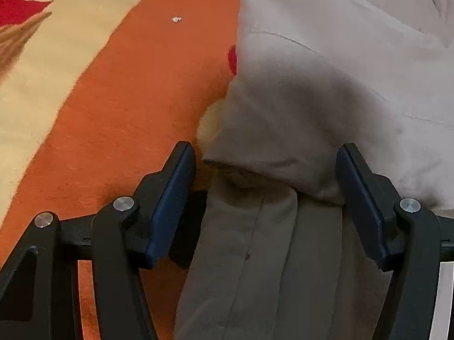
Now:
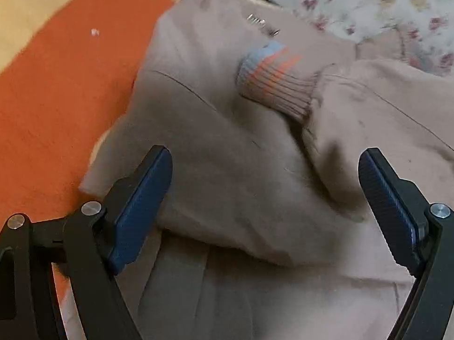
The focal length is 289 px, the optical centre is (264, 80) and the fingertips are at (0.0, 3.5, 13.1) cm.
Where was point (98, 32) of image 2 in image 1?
[180, 19]
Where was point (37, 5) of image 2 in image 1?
[110, 7]
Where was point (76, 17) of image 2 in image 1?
[152, 11]
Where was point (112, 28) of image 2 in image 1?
[193, 13]
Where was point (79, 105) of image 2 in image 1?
[175, 85]
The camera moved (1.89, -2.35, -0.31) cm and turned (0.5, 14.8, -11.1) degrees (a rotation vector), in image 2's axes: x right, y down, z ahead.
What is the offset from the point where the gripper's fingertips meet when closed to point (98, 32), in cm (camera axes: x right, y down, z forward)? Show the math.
In image 1: (180, 19)
Lens distortion: noticeable, but triangulation still works here
Corrected for the turn = (180, 19) rotated by (-0.5, -14.8, 11.1) degrees = (107, -10)
Parallax in y = -10 - 32 = -42 px
Pixels from centre = -10 - 80 = -90 px
Depth = (focal length * move down - pixels from centre * move ahead) / parallax = (289 * (-2.35) - (-90) * (-0.31)) / (-42) = (-679.15 - 27.9) / (-42) = -707.05 / (-42) = 16.8 cm
Right of the camera ≈ -11.1 cm
Down from the camera ≈ -3.2 cm
From the fingertips = (right, down, depth) - fingertips = (-11.1, -3.2, 16.8) - (0.0, 3.5, 13.1) = (-11.1, -6.7, 3.7) cm
Between the fingers? no
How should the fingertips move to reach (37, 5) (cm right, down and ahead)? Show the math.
In image 1: (110, 7)
Lens distortion: too large to triangulate
Depth ≈ 15.7 cm
Right of the camera ≈ -16.6 cm
Down from the camera ≈ -5.5 cm
From the fingertips = (right, down, depth) - fingertips = (-16.6, -5.5, 15.7) - (0.0, 3.5, 13.1) = (-16.6, -9.0, 2.6) cm
Between the fingers? no
